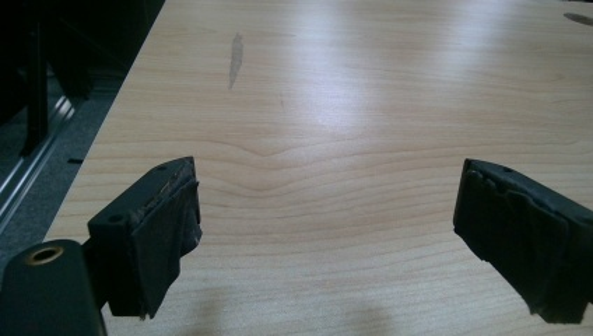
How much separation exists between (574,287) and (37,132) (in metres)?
1.263

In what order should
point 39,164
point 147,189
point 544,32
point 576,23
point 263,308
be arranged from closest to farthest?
1. point 147,189
2. point 263,308
3. point 544,32
4. point 576,23
5. point 39,164

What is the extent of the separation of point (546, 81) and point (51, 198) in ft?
3.603

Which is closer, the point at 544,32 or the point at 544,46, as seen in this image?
the point at 544,46

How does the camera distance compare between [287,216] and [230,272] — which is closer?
[230,272]

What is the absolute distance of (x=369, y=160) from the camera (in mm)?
177

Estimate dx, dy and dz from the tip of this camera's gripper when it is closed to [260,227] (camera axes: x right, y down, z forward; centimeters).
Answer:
(-2.6, 2.0, 2.5)

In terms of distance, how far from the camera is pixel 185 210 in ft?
0.280

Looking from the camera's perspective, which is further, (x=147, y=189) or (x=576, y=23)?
(x=576, y=23)

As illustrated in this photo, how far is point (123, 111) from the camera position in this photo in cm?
18.5

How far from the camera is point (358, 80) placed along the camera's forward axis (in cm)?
23.9

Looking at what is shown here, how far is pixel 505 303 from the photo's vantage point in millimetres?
125

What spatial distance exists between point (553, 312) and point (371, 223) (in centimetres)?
8.3

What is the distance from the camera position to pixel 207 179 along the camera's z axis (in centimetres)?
15.5

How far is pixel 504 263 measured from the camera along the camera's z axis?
0.078 metres

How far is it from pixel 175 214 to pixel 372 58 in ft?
0.790

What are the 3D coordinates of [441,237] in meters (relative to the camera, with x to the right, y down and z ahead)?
(0.069, 0.033, 0.144)

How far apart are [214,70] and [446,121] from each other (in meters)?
0.172

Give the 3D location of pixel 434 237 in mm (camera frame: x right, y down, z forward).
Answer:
(65, 33, 144)

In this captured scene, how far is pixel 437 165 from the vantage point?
0.589 feet

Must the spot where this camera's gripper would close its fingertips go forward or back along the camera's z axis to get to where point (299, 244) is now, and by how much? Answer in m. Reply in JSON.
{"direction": "forward", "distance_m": 0.021}

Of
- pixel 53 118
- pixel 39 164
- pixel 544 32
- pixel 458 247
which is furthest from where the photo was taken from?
pixel 53 118

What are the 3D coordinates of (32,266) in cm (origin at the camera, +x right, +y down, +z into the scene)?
(-5.1, 1.9, 5.8)

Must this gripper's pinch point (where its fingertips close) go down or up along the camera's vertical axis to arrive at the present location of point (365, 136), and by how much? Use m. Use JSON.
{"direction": "up", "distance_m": 0.027}

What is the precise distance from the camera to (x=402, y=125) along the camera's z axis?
0.669ft

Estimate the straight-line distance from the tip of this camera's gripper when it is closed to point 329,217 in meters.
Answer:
0.037

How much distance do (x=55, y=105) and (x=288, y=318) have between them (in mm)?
1312
